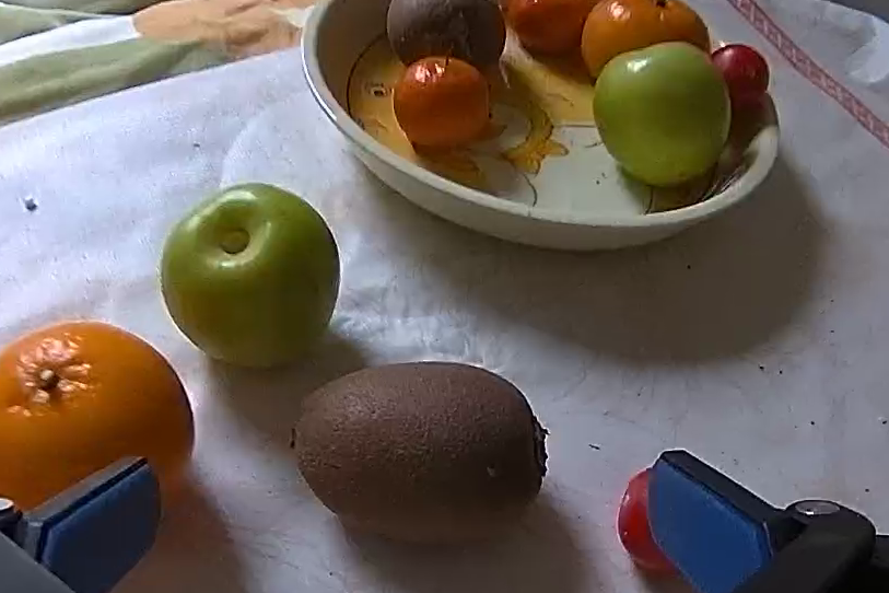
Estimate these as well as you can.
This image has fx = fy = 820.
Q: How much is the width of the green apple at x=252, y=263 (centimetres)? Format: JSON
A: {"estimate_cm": 5.1}
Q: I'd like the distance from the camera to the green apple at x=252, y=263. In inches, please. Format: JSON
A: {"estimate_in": 8.7}
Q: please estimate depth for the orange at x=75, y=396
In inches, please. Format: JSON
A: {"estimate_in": 7.2}
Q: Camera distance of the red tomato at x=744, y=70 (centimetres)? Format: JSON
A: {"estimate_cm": 30.3}
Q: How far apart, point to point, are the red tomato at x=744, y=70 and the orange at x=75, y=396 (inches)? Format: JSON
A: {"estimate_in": 10.7}
